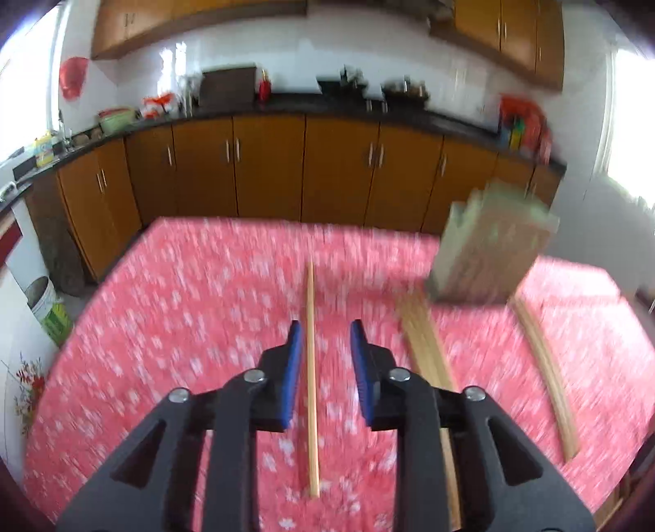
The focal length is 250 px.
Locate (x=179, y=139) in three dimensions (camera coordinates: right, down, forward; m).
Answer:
(-0.817, -0.711, 1.097)

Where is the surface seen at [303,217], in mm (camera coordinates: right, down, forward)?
(-136, -297, 1466)

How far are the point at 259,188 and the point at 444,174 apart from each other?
107.5 cm

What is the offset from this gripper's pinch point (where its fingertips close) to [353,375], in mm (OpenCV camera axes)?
(25, 63, 81)

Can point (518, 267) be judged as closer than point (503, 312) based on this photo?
Yes

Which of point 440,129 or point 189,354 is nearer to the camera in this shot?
point 189,354

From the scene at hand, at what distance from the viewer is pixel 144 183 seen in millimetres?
1233

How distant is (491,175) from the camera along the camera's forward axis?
4.163ft

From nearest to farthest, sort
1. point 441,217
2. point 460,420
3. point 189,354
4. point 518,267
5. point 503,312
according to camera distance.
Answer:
point 460,420 → point 189,354 → point 518,267 → point 503,312 → point 441,217

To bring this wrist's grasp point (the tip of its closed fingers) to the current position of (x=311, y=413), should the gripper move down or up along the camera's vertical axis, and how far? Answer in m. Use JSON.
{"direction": "down", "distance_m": 0.082}

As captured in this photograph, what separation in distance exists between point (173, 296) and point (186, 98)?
1.808 m

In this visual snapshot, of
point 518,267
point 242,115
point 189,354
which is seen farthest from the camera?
point 242,115

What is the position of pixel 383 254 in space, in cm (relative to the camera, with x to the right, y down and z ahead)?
(8.3, -1.8, 36.1)

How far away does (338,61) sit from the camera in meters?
1.296

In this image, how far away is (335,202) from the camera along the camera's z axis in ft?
4.633

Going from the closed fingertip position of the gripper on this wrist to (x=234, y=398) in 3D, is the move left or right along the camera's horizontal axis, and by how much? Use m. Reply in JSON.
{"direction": "left", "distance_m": 0.028}

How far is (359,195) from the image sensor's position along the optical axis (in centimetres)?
138.4

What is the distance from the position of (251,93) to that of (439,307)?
1.771 meters

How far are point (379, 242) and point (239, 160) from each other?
1.136 metres

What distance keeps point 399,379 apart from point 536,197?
2.026 metres

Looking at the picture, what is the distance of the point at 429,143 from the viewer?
3.863ft

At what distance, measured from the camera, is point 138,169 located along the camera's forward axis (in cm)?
116.4

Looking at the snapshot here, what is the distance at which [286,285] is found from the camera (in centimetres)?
29.5

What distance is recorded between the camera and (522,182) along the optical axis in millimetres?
1272

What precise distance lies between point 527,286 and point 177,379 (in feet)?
1.692

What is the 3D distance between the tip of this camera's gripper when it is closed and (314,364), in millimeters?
101

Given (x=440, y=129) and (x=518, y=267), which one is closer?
(x=518, y=267)
